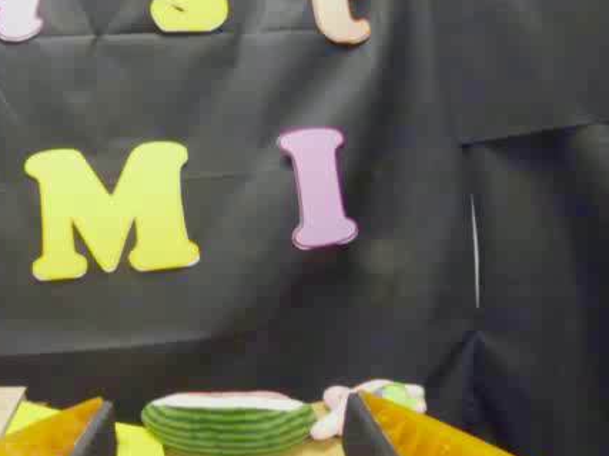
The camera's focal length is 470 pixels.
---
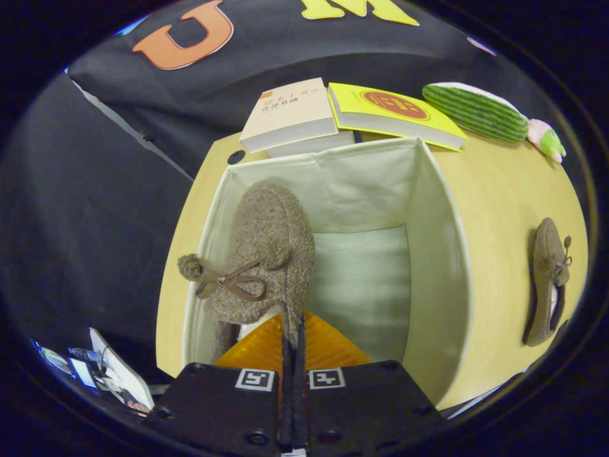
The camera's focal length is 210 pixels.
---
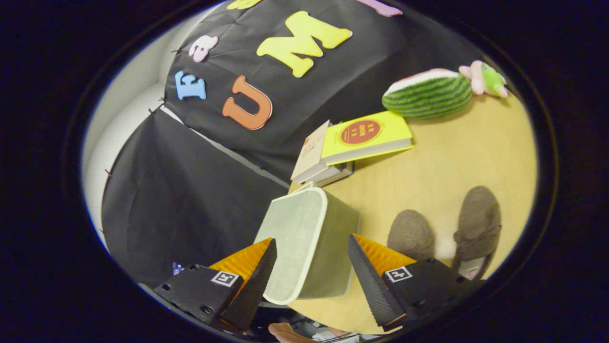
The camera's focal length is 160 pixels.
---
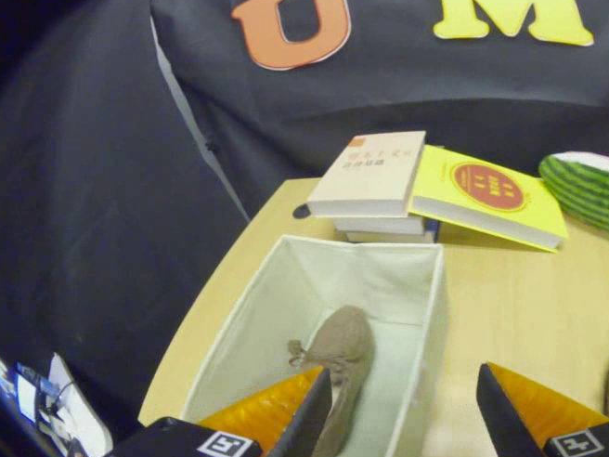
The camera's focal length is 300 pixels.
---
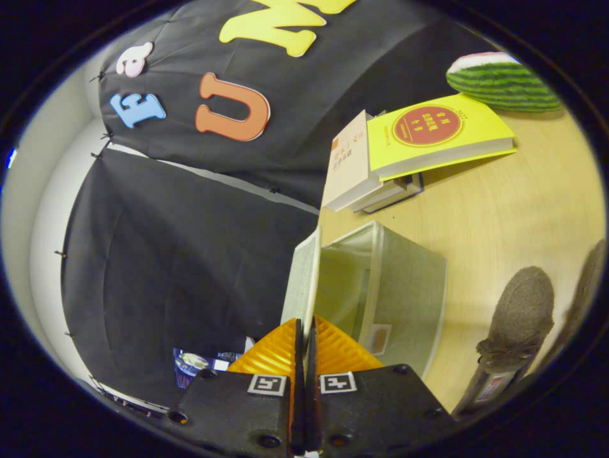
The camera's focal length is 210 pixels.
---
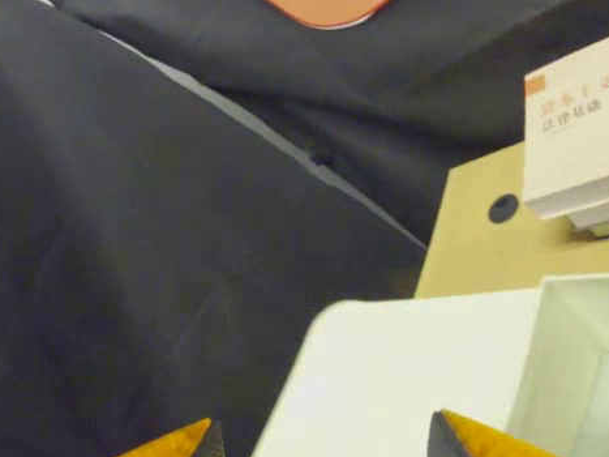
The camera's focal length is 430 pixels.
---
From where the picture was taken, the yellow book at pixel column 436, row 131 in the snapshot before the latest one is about 26 centimeters away.
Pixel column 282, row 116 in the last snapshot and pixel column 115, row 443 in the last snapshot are 90 centimeters apart.
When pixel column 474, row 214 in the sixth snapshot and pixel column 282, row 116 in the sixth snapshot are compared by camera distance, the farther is pixel column 282, row 116 in the sixth snapshot.
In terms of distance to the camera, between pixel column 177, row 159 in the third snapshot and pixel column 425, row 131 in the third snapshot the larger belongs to pixel column 177, row 159 in the third snapshot.
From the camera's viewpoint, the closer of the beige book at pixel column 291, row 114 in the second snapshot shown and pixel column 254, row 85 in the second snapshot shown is the beige book at pixel column 291, row 114 in the second snapshot shown.
